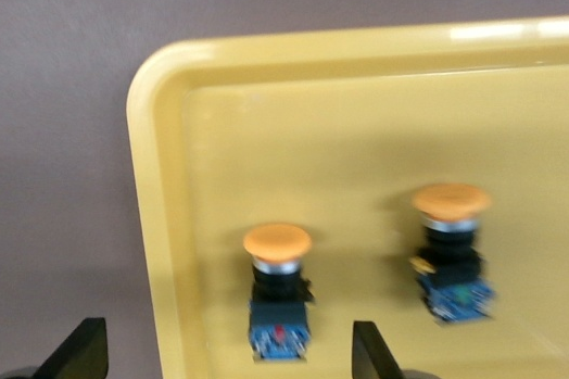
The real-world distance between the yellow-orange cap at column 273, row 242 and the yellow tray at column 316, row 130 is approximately 7.1 centimeters.
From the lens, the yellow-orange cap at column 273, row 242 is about 24.7 centimeters away.
